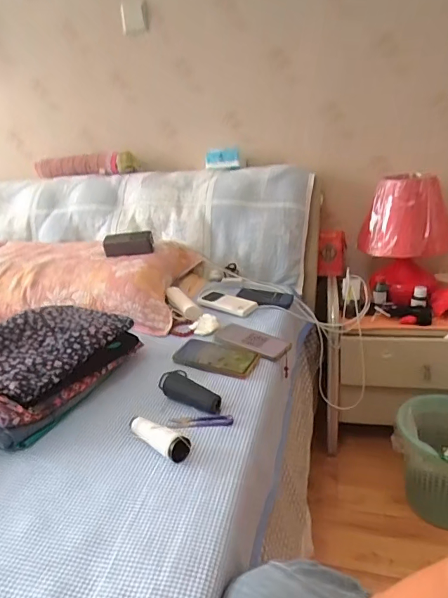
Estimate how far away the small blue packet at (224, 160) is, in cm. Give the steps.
Edges: (205, 159), (240, 158)
True size across the view ≈ 11.1 cm
Apparent size = √((240 − 205)² + (159 − 158)²) = 35 px
Focal length ≈ 420 px
Depth = focal length × true size ÷ apparent size = 420 × 11.1 ÷ 35 = 133.2 cm
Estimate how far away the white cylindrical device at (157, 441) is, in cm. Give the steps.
Edges: (131, 420), (188, 455)
True size across the view ≈ 9.6 cm
Apparent size = √((188 − 131)² + (455 − 420)²) = 67 px
Depth = focal length × true size ÷ apparent size = 420 × 9.6 ÷ 67 = 60.2 cm
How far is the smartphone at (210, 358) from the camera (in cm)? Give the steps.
Edges: (176, 350), (254, 367)
True size across the view ≈ 16.0 cm
Apparent size = √((254 − 176)² + (367 − 350)²) = 80 px
Depth = focal length × true size ÷ apparent size = 420 × 16.0 ÷ 80 = 84.0 cm
